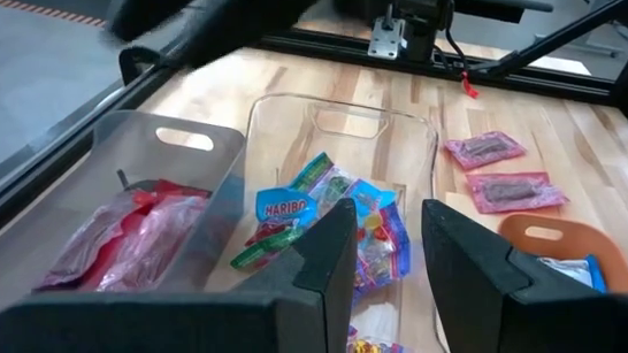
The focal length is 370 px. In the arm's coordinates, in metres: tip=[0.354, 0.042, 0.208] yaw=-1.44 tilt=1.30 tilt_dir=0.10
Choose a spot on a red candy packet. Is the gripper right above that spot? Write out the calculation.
Red candy packet: pixel (507, 192)
Going straight down, the gripper lands: below the picture
Gap right in the picture ≈ 0.185 m
Gap up in the picture ≈ 0.243 m
Picture right, in the arm's axes = (cos(yaw), sin(yaw)) = (cos(-1.44), sin(-1.44)) = (0.130, -0.991)
Picture up, in the arm's axes = (-sin(yaw), cos(yaw)) = (0.991, 0.130)
Move = gap right × picture right + gap up × picture up = 0.185 × (0.130, -0.991) + 0.243 × (0.991, 0.130) = (0.265, -0.152) m
Goal = tip + move = (0.354, 0.042) + (0.265, -0.152) = (0.619, -0.110) m
Length of the move = √(0.265² + (-0.152)²) = 0.305 m
Lined up (within 0.02 m)? 0.305 ≥ 0.02, so no
